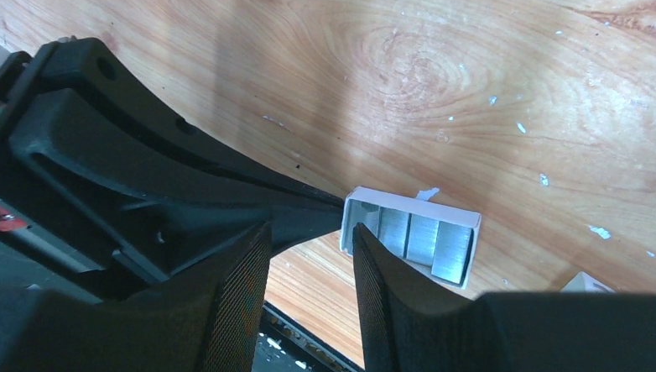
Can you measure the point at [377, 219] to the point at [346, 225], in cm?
Looks like 1.4 centimeters.
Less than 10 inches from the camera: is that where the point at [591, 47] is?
yes
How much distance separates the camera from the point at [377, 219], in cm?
It's roughly 15.9 centimeters from the lens.
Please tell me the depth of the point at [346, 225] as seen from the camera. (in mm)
Close to 160 millimeters.
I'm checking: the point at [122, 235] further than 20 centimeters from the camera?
no
